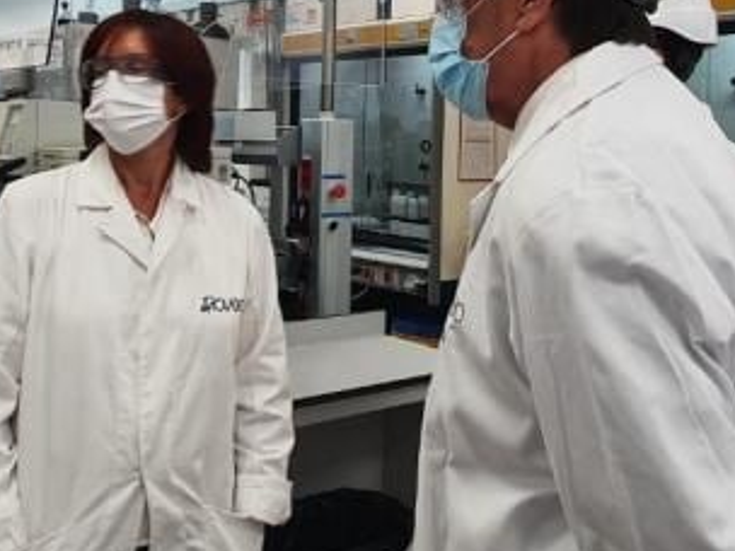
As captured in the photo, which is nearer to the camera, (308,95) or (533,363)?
(533,363)

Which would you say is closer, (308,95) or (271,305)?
(271,305)

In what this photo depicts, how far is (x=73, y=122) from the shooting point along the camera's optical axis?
2.68m

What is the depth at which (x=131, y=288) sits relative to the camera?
1.64 m

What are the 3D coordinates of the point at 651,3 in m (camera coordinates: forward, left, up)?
(1.12, -0.34, 0.33)

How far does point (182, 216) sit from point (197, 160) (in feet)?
0.48

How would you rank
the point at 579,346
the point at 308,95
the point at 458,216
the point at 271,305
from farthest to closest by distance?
the point at 458,216
the point at 308,95
the point at 271,305
the point at 579,346

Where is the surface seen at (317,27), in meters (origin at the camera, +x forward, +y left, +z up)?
(3.08, 0.17, 0.83)

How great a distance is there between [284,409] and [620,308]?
1057mm

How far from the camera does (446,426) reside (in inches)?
41.2

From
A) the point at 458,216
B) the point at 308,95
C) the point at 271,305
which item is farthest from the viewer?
the point at 458,216

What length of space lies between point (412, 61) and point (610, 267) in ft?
12.8

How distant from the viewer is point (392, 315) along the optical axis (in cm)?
473

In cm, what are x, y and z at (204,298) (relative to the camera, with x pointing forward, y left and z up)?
(169, 29, -3)

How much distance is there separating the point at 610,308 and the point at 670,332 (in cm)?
6

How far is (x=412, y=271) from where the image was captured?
433 cm

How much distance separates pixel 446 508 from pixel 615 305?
1.10 feet

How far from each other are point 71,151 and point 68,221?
1084 mm

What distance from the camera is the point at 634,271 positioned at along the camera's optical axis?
32.8 inches

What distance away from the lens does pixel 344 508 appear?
2384 mm

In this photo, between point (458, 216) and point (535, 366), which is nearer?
point (535, 366)

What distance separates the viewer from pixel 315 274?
9.67ft

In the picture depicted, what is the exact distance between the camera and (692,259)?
85cm
